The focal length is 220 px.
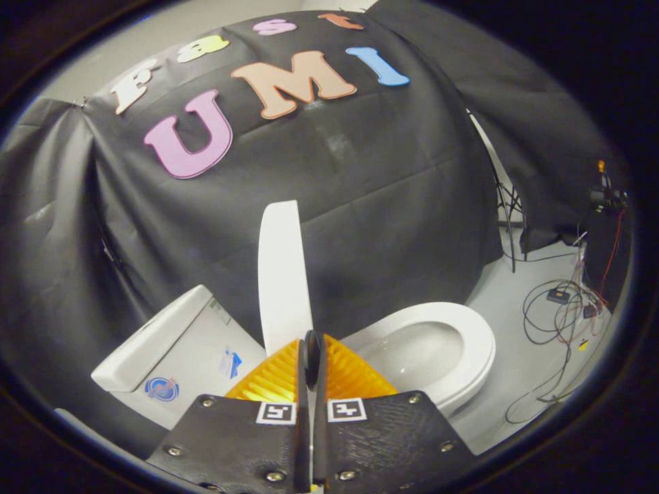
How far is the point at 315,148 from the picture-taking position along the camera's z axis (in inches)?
27.05

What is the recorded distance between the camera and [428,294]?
2.766 feet

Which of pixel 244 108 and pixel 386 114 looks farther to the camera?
pixel 386 114

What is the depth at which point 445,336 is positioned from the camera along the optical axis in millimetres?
411

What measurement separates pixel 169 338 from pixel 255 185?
0.58 m

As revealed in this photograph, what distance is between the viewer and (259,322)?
76.3 centimetres

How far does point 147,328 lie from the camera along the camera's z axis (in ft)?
0.79

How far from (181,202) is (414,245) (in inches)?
32.99

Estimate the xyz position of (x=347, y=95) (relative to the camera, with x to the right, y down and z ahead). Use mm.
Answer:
(84, -655, 658)

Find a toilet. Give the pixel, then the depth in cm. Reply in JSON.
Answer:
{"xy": [436, 350], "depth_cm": 41.6}

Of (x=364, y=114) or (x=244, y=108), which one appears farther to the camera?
(x=364, y=114)

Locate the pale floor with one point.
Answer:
(511, 384)

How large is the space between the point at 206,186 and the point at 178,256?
0.29 metres

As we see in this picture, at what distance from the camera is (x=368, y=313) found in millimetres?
816

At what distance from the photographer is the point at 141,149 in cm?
54.6

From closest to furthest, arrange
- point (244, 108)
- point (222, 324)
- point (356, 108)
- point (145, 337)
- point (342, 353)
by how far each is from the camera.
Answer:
1. point (342, 353)
2. point (145, 337)
3. point (222, 324)
4. point (244, 108)
5. point (356, 108)

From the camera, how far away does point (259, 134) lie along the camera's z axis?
638 millimetres

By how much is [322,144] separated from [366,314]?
2.364 ft

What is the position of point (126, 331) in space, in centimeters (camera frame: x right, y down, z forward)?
(-60.8, 28.8, 42.2)
